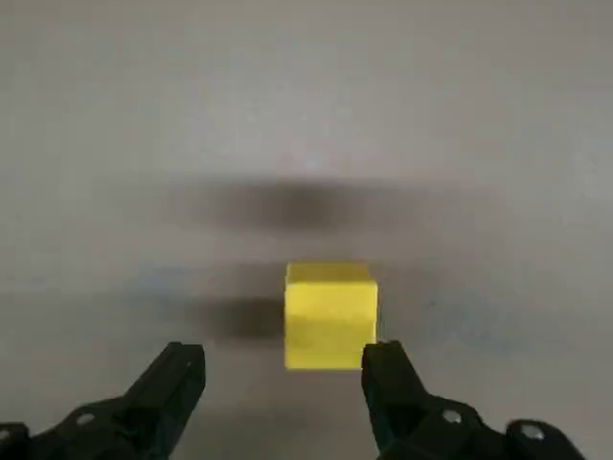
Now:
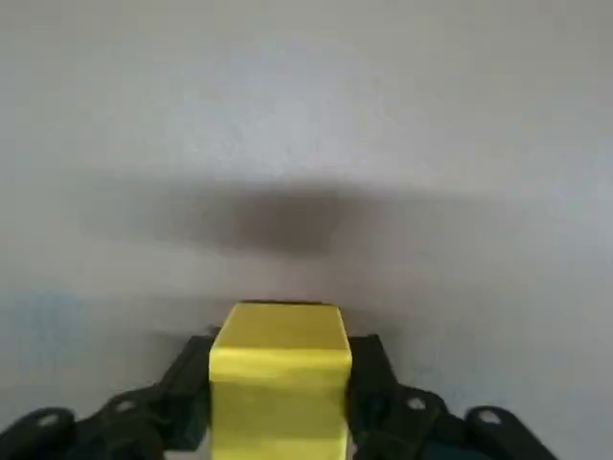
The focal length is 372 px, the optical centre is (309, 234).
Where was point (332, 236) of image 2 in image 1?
[351, 211]
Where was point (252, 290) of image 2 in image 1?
[295, 257]
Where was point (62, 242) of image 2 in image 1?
[155, 233]
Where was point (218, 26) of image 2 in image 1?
[257, 66]
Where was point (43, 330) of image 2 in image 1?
[145, 298]
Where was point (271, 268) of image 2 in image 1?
[308, 239]
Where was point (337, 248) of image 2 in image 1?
[355, 220]
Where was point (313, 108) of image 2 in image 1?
[330, 119]
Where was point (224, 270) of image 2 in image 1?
[274, 243]
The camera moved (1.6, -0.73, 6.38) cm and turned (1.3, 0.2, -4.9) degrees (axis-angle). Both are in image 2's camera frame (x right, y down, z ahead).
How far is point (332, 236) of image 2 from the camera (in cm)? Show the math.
Match in image 1: (351, 211)
Lens distortion: small
With the camera's turn undone = (351, 211) rotated by (-1.3, -0.2, 4.9) degrees = (351, 223)
Shift in x = 351 - 332 = 19 px
Pixels from centre = 351 - 309 = 42 px
Depth = (focal length * move right - pixels from centre * move ahead) / shift = (372 * 1.6 - 42 * 6.38) / 19 = (595.2 - 267.96) / 19 = 327.24 / 19 = 17.2 cm
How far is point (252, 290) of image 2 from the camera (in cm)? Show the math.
Match in image 1: (295, 257)
Lens distortion: small
With the camera's turn undone = (295, 257) rotated by (-1.3, -0.2, 4.9) degrees = (291, 264)
Shift in x = 291 - 252 = 39 px
Pixels from centre = 291 - 309 = -18 px
Depth = (focal length * move right - pixels from centre * move ahead) / shift = (372 * 1.6 - (-18) * 6.38) / 39 = (595.2 - (-114.84)) / 39 = 710.04 / 39 = 18.2 cm
